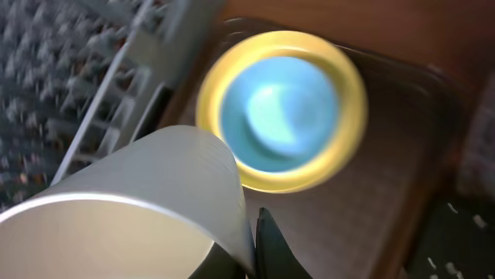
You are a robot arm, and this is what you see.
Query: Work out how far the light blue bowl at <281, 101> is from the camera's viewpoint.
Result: Looks like 29.1 centimeters.
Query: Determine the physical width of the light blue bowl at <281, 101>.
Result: Around 12.7 centimeters across.
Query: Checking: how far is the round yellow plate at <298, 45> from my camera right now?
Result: About 28.8 centimeters from the camera.
